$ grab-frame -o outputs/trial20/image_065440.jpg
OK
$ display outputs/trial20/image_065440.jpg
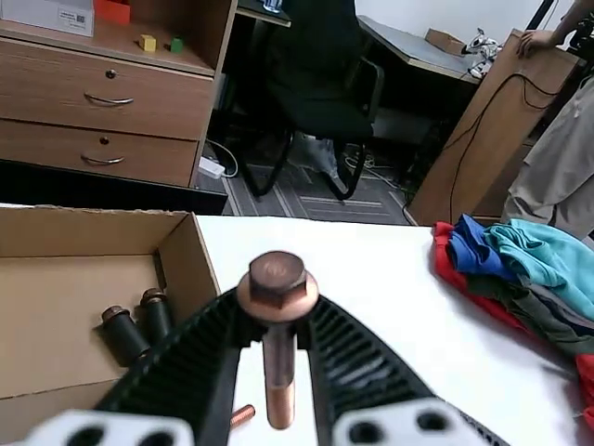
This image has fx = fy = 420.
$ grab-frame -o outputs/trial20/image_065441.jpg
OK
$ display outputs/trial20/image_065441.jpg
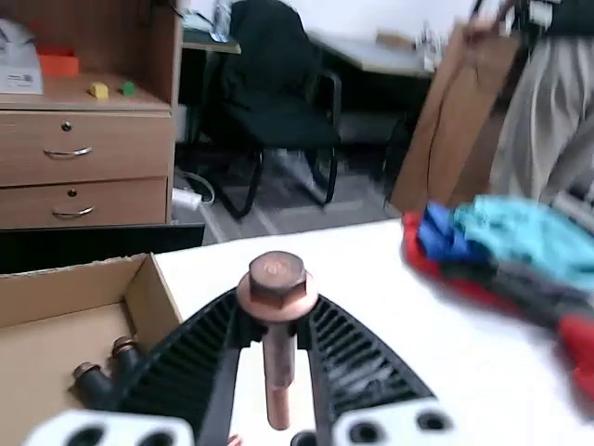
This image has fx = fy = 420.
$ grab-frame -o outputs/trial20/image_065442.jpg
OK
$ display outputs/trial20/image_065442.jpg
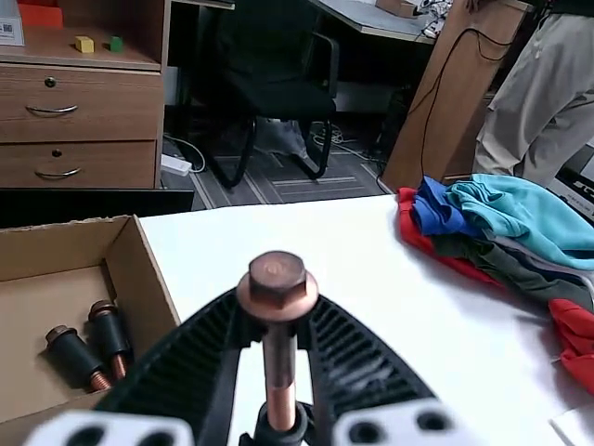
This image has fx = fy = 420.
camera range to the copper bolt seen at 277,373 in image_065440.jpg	0.4 feet
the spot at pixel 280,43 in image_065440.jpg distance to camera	6.5 feet
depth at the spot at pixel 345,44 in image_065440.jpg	6.9 feet
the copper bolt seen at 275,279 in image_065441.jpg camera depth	0.4 feet
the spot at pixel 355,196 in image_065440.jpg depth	8.0 feet
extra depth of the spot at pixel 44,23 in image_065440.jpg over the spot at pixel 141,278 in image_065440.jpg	2.3 feet
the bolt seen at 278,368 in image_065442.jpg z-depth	0.4 feet
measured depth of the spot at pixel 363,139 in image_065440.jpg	6.7 feet
